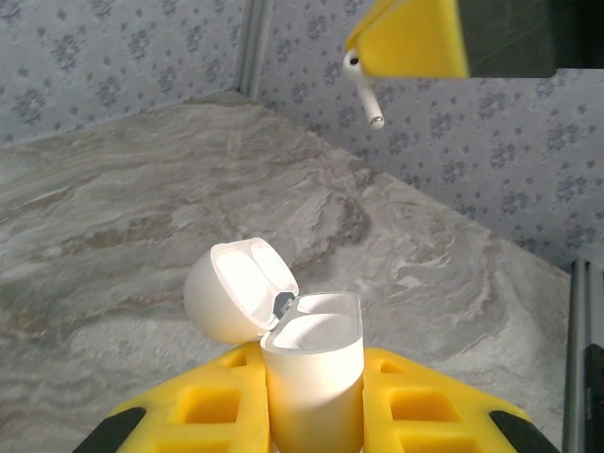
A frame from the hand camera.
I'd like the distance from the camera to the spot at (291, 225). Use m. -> The spot at (291, 225) sits about 0.519 m away.
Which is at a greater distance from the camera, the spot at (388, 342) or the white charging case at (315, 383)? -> Looks like the spot at (388, 342).
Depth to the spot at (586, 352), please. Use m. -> About 0.468 m from the camera.
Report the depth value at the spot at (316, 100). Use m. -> About 0.794 m from the camera.
